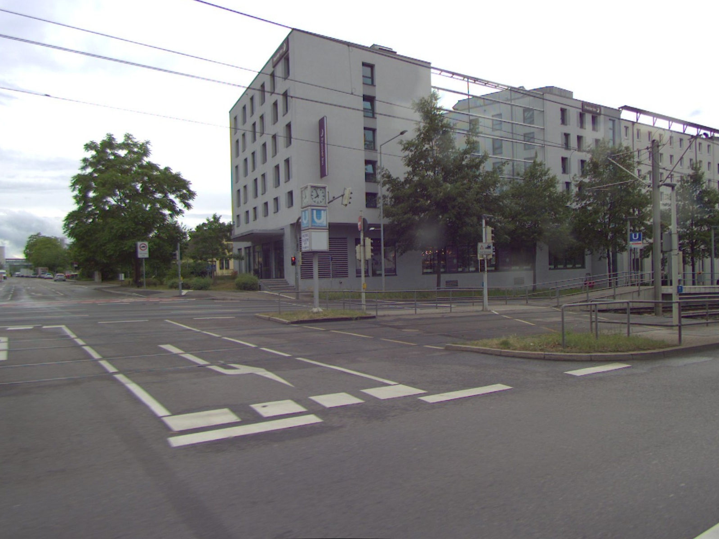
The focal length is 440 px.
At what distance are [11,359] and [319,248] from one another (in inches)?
400

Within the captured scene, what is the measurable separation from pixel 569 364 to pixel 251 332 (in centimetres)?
771

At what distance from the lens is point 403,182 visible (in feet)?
135

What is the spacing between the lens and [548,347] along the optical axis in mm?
8481

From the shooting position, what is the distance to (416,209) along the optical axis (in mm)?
38812

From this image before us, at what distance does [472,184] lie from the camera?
32.5m

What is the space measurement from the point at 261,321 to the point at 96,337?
512 centimetres

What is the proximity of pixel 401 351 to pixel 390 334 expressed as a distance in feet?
7.92

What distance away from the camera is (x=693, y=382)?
6329mm

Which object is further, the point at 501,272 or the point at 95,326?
the point at 501,272

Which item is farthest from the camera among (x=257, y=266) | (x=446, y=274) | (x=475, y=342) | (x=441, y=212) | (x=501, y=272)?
(x=501, y=272)

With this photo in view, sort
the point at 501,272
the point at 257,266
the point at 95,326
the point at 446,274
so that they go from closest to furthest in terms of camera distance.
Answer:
the point at 95,326 → the point at 257,266 → the point at 446,274 → the point at 501,272

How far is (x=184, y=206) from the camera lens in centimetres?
4675

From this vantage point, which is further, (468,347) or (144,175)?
(144,175)

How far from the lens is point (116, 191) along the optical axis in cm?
3944

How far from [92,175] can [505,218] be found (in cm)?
3923

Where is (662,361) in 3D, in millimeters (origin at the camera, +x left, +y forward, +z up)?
(-5126, 7710, -1510)

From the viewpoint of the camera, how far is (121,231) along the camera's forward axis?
37883 millimetres

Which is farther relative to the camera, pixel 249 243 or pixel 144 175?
pixel 249 243

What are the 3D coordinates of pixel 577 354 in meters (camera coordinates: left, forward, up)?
(-3.93, 8.15, -1.47)

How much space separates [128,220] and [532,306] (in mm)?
33638

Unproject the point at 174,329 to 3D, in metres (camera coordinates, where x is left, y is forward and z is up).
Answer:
(5.20, 12.22, -1.61)

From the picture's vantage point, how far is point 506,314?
17.1 m
